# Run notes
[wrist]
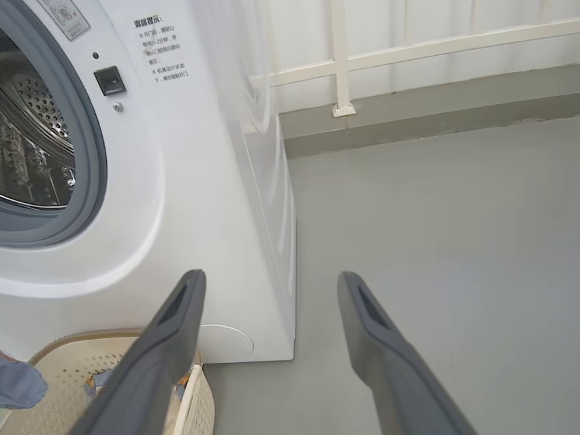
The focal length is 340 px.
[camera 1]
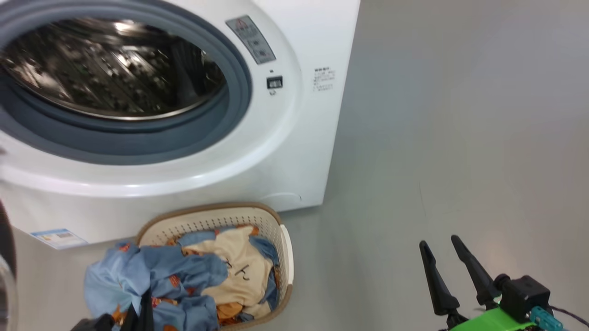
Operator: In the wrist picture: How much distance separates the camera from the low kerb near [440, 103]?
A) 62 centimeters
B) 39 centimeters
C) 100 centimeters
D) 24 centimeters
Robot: C)
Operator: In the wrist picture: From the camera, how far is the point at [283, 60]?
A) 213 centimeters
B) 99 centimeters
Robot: B)
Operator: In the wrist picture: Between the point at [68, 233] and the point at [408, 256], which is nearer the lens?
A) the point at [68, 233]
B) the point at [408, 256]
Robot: A)
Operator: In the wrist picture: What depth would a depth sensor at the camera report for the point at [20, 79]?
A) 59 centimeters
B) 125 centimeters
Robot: A)
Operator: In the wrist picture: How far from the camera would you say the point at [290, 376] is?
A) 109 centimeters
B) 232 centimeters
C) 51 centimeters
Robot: C)
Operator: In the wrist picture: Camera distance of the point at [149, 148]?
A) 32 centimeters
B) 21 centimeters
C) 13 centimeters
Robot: A)
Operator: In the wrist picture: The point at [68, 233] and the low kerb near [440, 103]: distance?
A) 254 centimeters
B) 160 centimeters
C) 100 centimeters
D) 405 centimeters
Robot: C)
